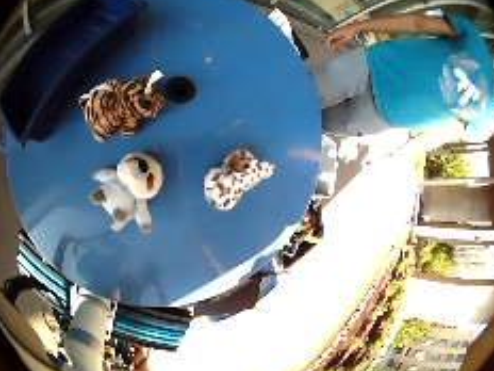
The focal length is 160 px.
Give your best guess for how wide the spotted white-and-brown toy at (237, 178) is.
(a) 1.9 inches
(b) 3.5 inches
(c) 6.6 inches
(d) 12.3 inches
b
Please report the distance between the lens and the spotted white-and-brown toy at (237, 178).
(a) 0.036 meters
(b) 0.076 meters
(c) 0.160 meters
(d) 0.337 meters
d
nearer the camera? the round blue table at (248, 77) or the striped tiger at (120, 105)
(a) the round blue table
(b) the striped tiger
b
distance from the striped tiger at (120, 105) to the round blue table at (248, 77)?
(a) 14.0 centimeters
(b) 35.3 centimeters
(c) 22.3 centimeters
b
